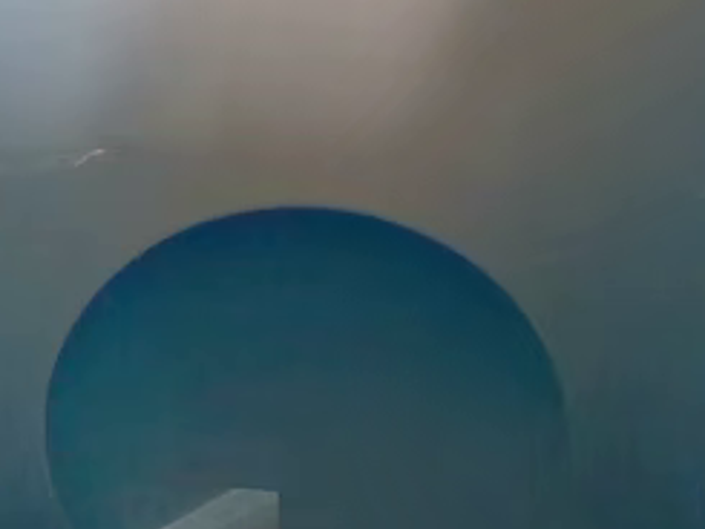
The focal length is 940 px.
How far from the camera would you say the spot at x=151, y=84 is, in centimeters?

The camera is 6.9 centimeters from the spot at x=151, y=84.

Let me know the depth of the spot at x=254, y=380. (in centimeters)

Depth: 7.7 centimeters.

Compute the norm of the vector from the spot at x=381, y=516 to the spot at x=568, y=372. (in centimeters)

About 2.1 centimeters apart.

what is distance of the spot at x=151, y=67 to the camera
(in centimeters)

Close to 6.9 centimeters.

Please verify whether the lens is less than 10 centimeters from the spot at x=568, y=372. Return a boolean.

True

Please report the distance between the lens and the spot at x=381, y=516. (in centimeters)

It's 8.1 centimeters away.

Give me the depth of the spot at x=116, y=171. (in centimeters)

Roughly 7.1 centimeters from the viewpoint.

